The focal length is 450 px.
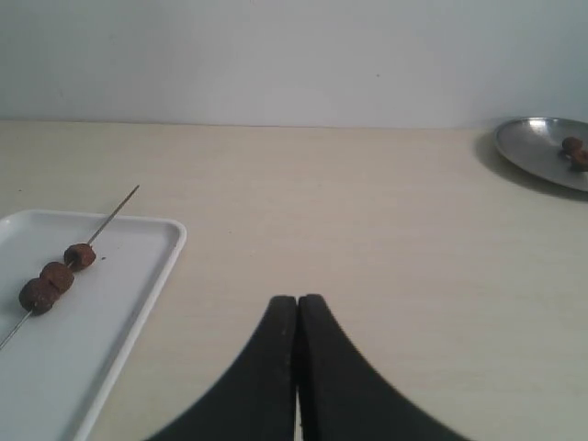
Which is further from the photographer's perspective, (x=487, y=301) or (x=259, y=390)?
(x=487, y=301)

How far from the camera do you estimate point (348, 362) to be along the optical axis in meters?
0.084

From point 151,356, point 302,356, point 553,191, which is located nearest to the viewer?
point 302,356

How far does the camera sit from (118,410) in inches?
11.49

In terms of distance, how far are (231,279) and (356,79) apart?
1.182 feet

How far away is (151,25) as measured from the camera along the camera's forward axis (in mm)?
594

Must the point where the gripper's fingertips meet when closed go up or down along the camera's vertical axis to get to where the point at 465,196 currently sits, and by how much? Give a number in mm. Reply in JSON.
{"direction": "up", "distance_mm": 41}

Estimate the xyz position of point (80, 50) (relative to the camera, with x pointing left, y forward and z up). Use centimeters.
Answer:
(28.6, 61.8, 20.5)

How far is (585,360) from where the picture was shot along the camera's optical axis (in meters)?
0.330

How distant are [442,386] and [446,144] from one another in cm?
39.4

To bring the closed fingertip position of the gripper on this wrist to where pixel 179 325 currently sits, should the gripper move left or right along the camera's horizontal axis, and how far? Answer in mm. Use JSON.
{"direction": "left", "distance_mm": 88}

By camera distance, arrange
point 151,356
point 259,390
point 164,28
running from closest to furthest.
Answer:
point 259,390 → point 151,356 → point 164,28

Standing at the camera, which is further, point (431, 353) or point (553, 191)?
point (553, 191)

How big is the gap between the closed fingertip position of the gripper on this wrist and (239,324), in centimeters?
24.4

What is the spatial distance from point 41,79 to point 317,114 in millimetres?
392

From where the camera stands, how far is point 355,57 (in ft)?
1.996

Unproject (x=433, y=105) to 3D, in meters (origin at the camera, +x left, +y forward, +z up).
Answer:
(-0.200, 0.645, 0.139)

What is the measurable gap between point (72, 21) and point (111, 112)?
0.129 metres

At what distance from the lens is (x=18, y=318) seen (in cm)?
35.4

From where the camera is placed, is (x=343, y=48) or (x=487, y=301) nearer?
(x=487, y=301)

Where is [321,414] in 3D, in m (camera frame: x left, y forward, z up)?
(-0.004, 0.067, -0.031)

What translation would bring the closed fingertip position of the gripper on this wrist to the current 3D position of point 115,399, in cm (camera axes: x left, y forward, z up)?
(11.7, 17.8, -9.4)

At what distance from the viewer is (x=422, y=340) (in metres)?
0.342

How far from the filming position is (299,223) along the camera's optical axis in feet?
1.525

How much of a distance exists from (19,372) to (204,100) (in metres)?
0.435

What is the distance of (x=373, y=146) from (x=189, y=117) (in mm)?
272

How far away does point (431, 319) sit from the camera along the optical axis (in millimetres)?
360
